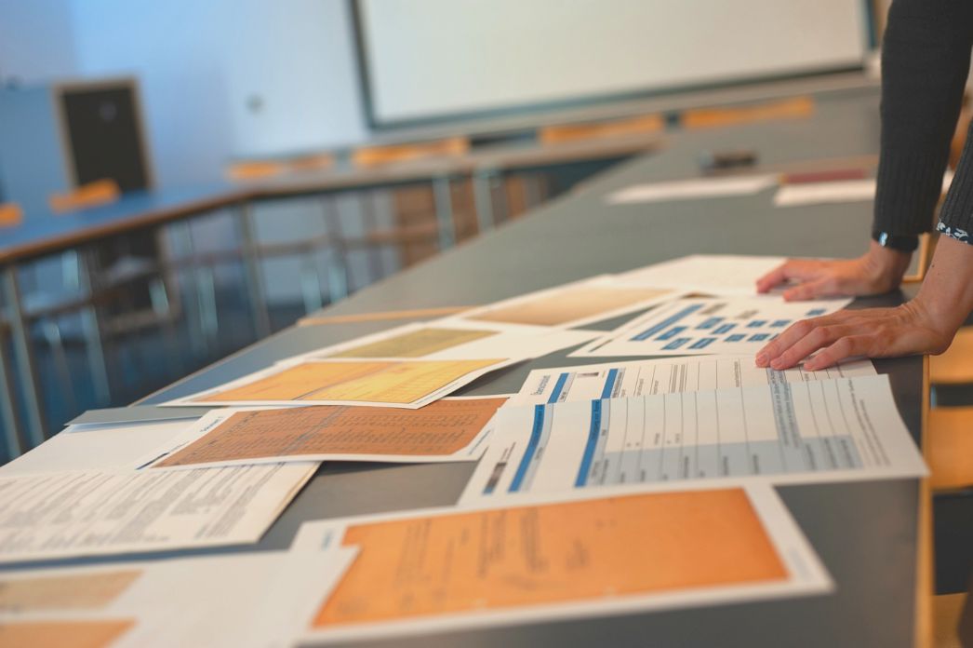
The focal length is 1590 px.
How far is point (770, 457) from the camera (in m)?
0.977
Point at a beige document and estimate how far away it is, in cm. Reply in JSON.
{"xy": [333, 435], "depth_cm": 110.8}
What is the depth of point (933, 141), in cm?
138.3
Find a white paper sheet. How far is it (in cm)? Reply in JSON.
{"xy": [606, 605], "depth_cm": 83.2}
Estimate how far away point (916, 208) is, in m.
1.383
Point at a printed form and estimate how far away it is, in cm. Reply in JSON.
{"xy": [701, 438], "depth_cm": 102.5}
